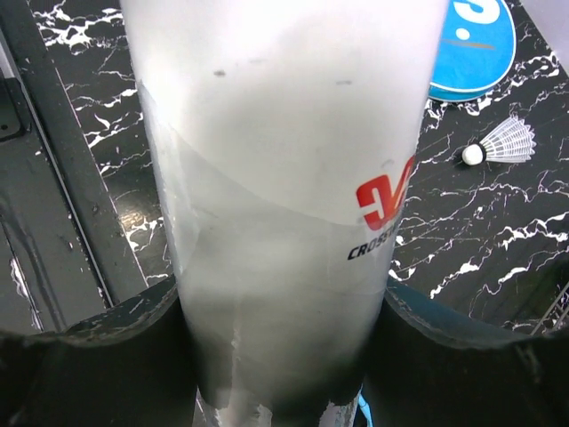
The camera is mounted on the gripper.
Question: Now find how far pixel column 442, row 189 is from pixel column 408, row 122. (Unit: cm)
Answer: ~44.4 centimetres

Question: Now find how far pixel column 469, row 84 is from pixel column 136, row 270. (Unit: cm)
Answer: ~49.3 centimetres

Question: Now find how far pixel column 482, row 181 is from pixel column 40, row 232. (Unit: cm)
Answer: ~54.3 centimetres

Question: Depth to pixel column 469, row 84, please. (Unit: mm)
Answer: Somewhere near 480 millimetres.

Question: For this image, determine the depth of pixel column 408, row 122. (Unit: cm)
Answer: Close to 6.0 centimetres.

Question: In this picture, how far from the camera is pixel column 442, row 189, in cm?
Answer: Looks like 46.3 centimetres.

